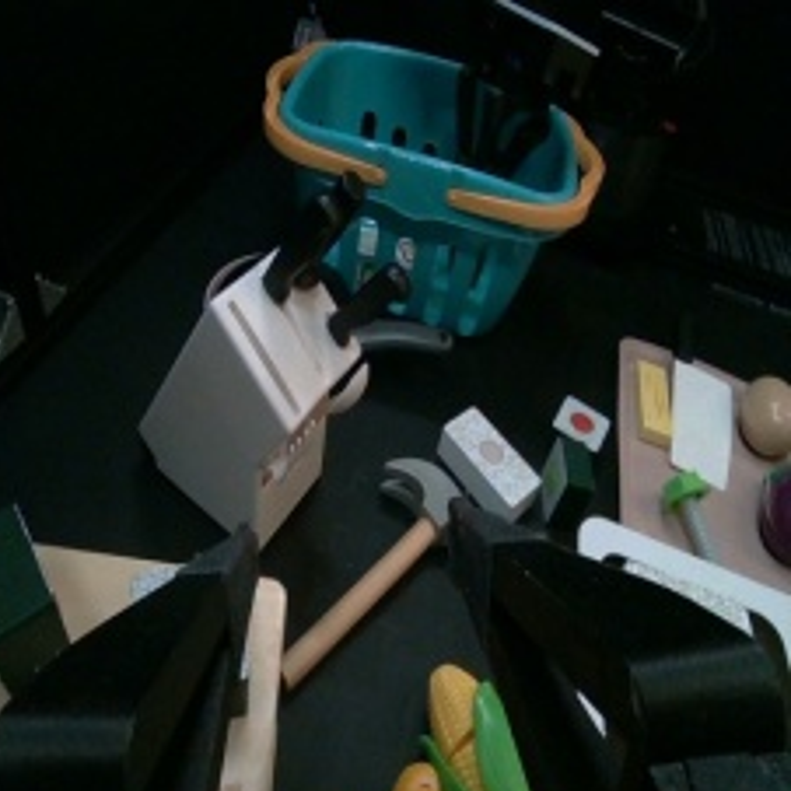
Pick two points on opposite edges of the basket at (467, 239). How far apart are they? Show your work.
True span ≈ 24.2 cm
Opposite edges: (264, 116), (542, 240)
Apparent span = √((542 - 264)² + (240 - 116)²) = 304 px
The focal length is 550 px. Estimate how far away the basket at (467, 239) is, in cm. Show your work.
Distance = focal length · true span / apparent span = 550 · 24.2 / 304 = 43.8 cm
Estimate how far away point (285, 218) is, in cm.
63.0
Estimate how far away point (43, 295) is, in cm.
44.9
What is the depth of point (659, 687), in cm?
7.2
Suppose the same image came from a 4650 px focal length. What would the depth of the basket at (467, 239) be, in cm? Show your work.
Distance = focal length · true span / apparent span = 4650 · 24.2 / 304 = 370.2 cm
